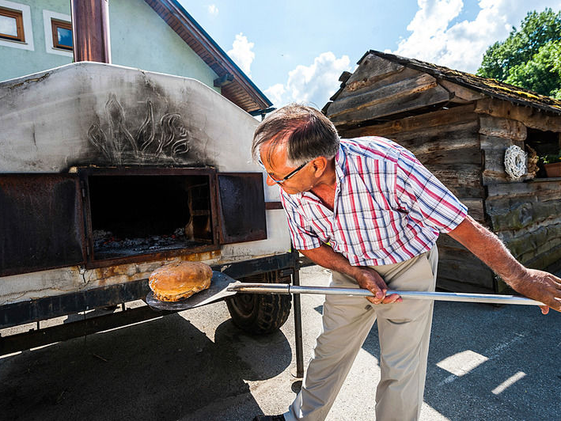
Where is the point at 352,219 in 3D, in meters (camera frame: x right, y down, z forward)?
(0.36, 0.05, 1.59)

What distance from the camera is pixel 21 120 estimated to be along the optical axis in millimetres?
1763

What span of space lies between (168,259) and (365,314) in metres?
1.43

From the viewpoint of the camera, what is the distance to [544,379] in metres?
2.52

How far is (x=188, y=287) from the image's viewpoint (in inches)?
62.9

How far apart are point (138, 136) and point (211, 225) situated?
2.78ft

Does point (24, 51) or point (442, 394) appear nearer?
point (442, 394)

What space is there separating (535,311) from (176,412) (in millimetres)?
4188

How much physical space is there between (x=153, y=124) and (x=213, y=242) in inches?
39.1

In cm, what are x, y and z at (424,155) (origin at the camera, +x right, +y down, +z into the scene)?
(213, -81, 468)

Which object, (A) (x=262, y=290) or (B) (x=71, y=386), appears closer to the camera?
(A) (x=262, y=290)

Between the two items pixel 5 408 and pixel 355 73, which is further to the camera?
pixel 355 73

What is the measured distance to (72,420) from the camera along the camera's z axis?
2.21 metres

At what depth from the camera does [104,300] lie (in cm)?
201

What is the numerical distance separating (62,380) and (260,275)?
2002mm

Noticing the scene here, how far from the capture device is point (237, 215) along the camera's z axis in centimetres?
257

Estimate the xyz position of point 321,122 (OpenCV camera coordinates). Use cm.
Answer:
(19, -42, 147)

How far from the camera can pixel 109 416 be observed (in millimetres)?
2236

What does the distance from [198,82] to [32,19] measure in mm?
7019

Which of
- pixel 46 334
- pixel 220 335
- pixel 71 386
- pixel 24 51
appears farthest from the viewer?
pixel 24 51

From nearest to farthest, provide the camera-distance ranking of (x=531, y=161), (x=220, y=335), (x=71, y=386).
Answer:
(x=71, y=386) → (x=220, y=335) → (x=531, y=161)

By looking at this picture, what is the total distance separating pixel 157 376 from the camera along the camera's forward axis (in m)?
2.73

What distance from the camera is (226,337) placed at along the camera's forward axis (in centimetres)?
345
